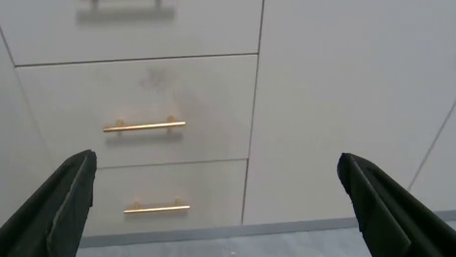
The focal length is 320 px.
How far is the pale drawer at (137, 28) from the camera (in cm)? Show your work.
Physical size ≈ 40.7 cm
Edges: (2, 28), (259, 28)
Size in pixels = 259 − 2 = 257 px
Distance from the camera = focal length × physical size ÷ size in pixels = 320 × 40.7 ÷ 257 = 50.7 cm
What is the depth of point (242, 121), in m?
0.64
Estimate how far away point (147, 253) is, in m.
0.85
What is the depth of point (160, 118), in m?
0.62
